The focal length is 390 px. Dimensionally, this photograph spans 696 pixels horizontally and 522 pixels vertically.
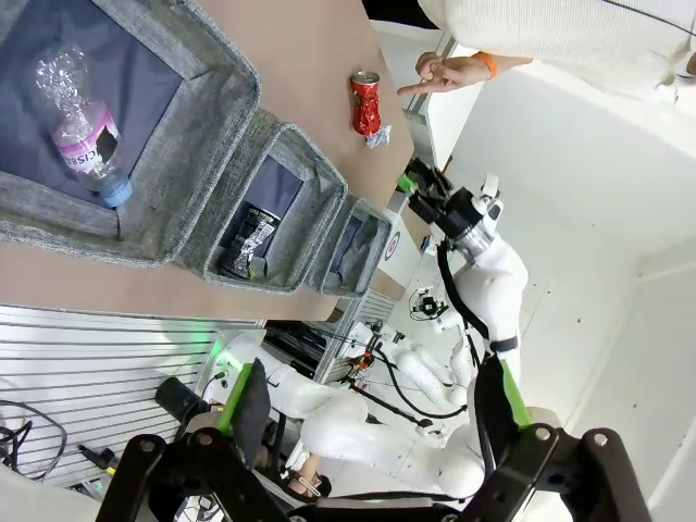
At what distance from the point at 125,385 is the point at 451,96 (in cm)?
134.4

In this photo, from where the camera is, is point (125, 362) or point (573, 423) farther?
point (573, 423)

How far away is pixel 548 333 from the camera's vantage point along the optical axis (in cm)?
328.1

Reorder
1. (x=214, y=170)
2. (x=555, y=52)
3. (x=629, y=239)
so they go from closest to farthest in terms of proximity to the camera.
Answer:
(x=214, y=170) < (x=555, y=52) < (x=629, y=239)

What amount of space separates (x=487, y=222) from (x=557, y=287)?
308.8cm

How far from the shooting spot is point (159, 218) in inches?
15.57

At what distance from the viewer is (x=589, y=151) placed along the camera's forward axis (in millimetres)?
2317

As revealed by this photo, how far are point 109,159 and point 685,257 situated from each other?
12.059 feet

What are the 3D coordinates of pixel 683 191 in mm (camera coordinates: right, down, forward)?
(2243, -515, 1966)

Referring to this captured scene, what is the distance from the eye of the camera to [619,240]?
3.160m

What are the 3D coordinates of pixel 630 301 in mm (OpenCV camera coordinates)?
(2635, 325, 3103)

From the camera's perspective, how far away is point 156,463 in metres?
0.084

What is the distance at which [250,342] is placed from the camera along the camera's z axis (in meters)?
1.024

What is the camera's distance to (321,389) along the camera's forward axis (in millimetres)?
929

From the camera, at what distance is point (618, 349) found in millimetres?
2935

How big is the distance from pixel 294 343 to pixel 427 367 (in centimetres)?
87.3

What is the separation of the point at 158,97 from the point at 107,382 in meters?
0.559

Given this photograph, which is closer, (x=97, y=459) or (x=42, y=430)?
(x=42, y=430)

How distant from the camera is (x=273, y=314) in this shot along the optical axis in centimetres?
83.6

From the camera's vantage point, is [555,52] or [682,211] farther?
[682,211]

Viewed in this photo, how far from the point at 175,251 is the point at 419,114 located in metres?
1.051

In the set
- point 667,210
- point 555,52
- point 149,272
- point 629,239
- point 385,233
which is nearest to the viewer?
point 149,272

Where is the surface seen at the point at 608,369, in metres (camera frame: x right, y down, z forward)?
(2.273, 0.905, 2.926)
